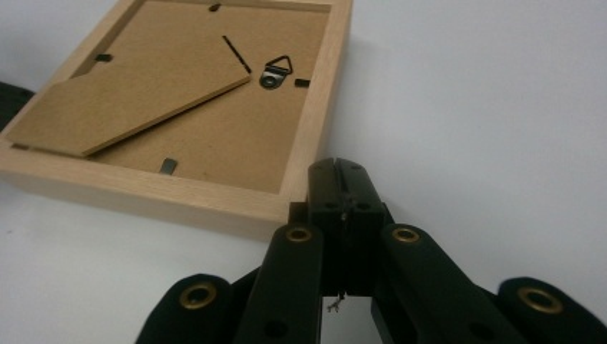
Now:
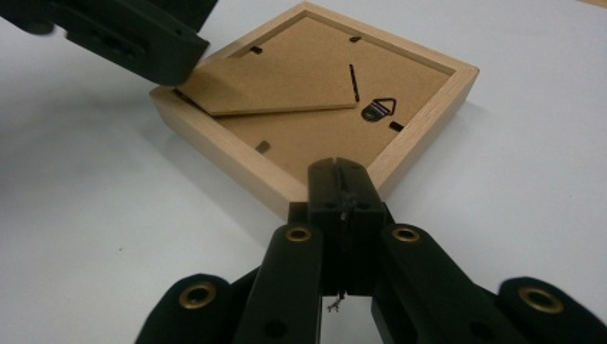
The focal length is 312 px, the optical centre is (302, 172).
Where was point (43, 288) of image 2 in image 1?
out of view
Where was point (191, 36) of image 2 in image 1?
moved
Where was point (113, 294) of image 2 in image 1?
[0, 280]
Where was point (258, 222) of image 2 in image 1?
hidden
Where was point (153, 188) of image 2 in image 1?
hidden
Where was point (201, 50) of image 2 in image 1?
moved
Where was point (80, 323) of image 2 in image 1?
out of view
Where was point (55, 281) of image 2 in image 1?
out of view
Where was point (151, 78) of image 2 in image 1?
moved
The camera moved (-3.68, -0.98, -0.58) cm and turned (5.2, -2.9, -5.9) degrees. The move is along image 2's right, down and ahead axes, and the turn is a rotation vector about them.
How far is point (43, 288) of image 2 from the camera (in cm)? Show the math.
Match in image 1: out of view, so can't triangulate
Estimated depth ≈ 13.0 cm
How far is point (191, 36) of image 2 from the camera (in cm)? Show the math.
Match in image 1: it moved, so can't triangulate
Estimated depth ≈ 10.4 cm
